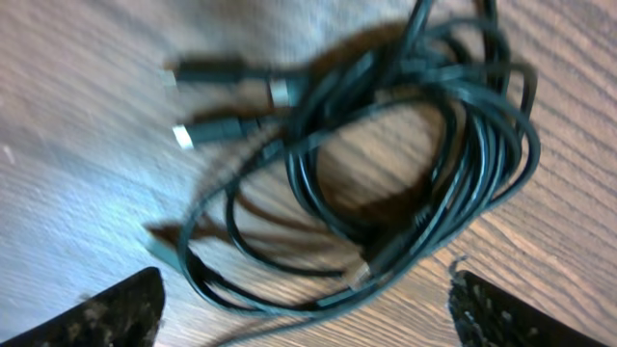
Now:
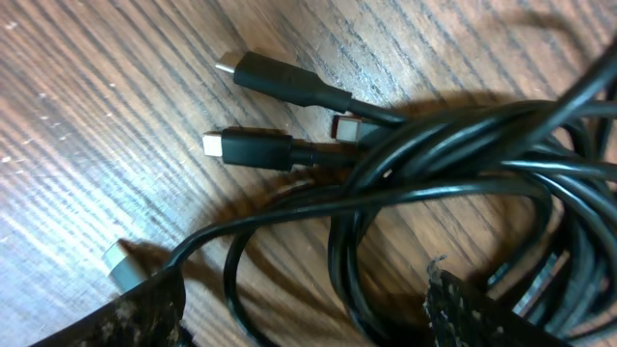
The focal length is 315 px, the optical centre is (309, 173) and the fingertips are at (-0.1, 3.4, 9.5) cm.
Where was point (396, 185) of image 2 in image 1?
[322, 126]
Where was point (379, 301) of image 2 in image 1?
[353, 213]
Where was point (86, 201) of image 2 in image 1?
[106, 203]
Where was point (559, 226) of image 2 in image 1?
[466, 118]
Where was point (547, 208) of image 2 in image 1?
[448, 108]
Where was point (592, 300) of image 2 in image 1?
[504, 164]
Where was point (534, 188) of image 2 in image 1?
[429, 95]
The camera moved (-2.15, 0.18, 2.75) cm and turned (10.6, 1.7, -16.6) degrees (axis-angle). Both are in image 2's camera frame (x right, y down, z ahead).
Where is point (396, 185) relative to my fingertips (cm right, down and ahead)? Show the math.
In image 1: (322, 126)
Lens distortion: small
Without the rotation = (322, 126) rotated by (-10.6, -1.7, 16.6) degrees = (317, 188)
Disparity in x = 317 - 396 = -79 px
Pixels from centre = 317 - 309 = 8 px
Depth = (focal length × move right - pixels from centre × move ahead) / disparity = (315 × (-2.15) - 8 × 2.75) / (-79) = (-677.25 - 22) / (-79) = -699.25 / (-79) = 8.9 cm
Right of the camera = (x - centre x) × depth / focal length = (396 - 309) × 8.9 / 315 = 2.5 cm
Down from the camera = (y - centre y) × depth / focal length = (185 - 173) × 8.9 / 315 = 0.3 cm
From the fingertips = (right, down, depth) - fingertips = (2.5, 0.3, 8.9) - (-0.1, 3.4, 9.5) = (2.6, -3.1, -0.6) cm
Between the fingers? no
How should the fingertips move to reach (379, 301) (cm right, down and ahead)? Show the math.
In image 1: (353, 213)
Lens distortion: small
Without the rotation = (353, 213) rotated by (-10.6, -1.7, 16.6) degrees = (323, 284)
Disparity in x = 323 - 379 = -56 px
Pixels from centre = 323 - 309 = 14 px
Depth = (focal length × move right - pixels from centre × move ahead) / disparity = (315 × (-2.15) - 14 × 2.75) / (-56) = (-677.25 - 38.5) / (-56) = -715.75 / (-56) = 12.8 cm
Right of the camera = (x - centre x) × depth / focal length = (379 - 309) × 12.8 / 315 = 2.8 cm
Down from the camera = (y - centre y) × depth / focal length = (301 - 173) × 12.8 / 315 = 5.2 cm
From the fingertips = (right, down, depth) - fingertips = (2.8, 5.2, 12.8) - (-0.1, 3.4, 9.5) = (2.9, 1.8, 3.3) cm
Between the fingers? no
